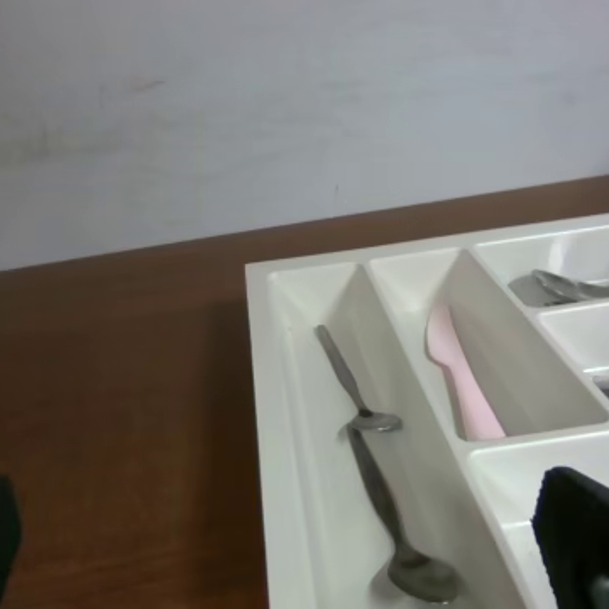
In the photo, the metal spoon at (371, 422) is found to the right of the gripper.
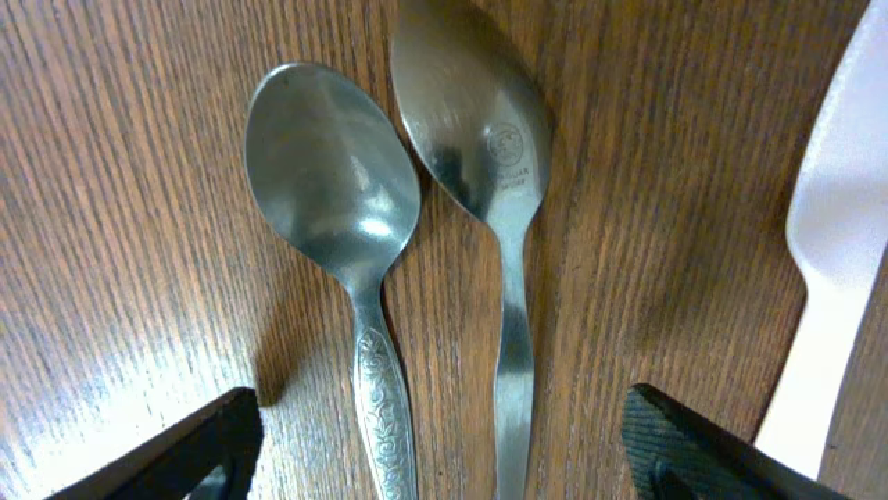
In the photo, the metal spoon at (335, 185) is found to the left of the gripper.
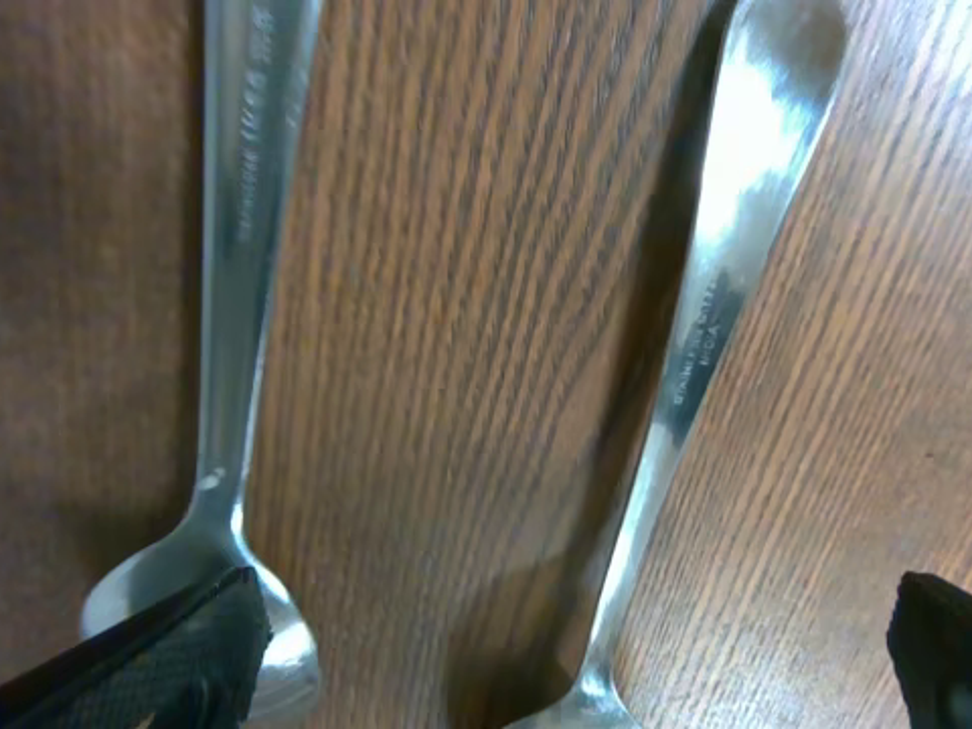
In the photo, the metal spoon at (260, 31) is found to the left of the gripper.
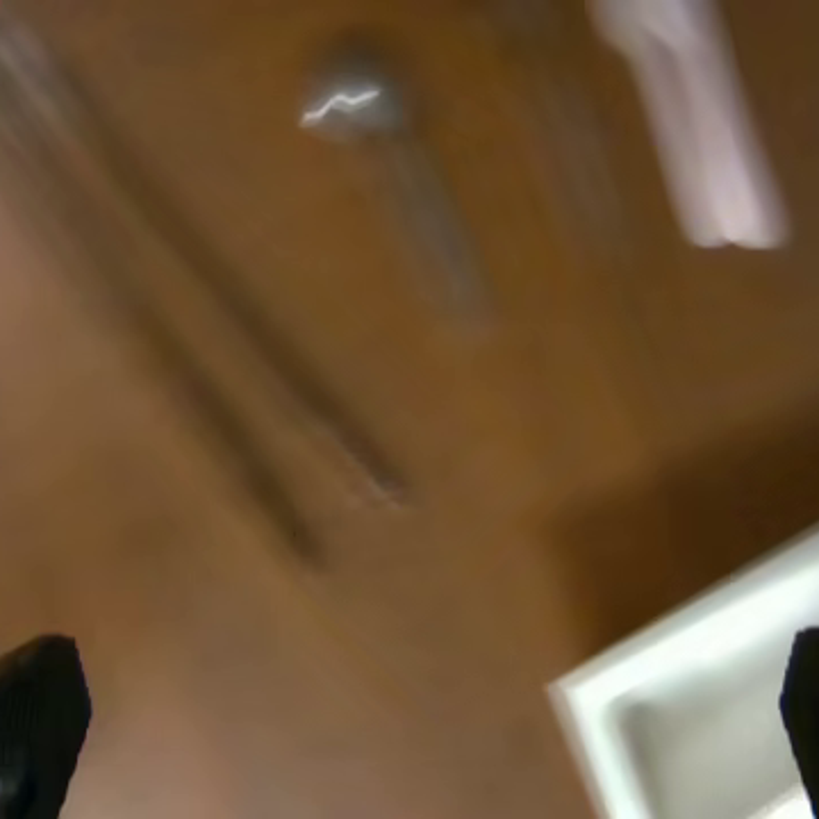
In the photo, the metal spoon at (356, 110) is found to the left of the gripper.
